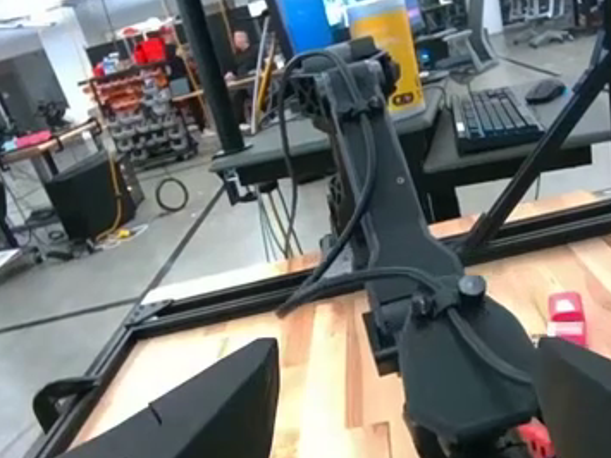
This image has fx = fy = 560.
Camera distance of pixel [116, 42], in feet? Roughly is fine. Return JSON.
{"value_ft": 17}
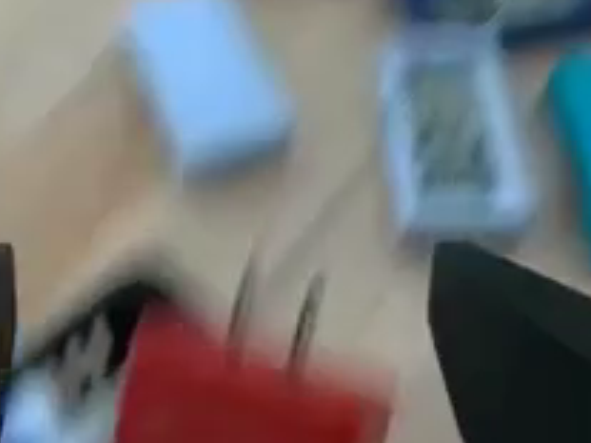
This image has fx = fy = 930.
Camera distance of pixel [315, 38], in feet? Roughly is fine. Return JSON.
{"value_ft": 1}
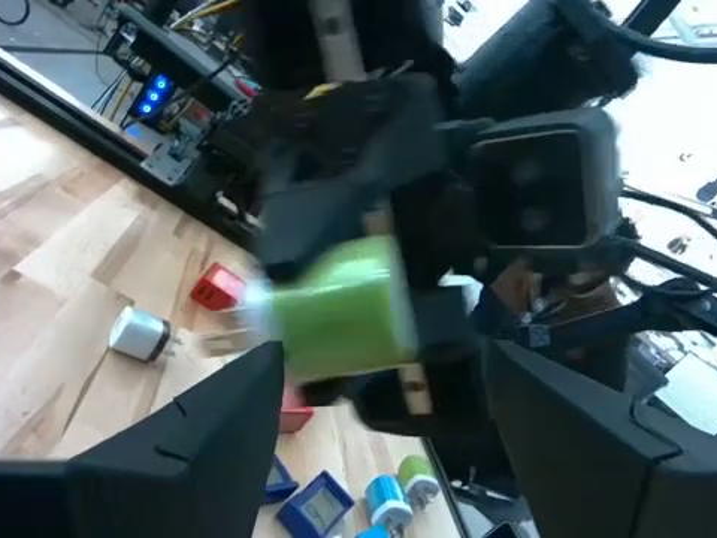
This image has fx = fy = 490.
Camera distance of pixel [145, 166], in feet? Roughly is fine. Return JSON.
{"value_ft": 2}
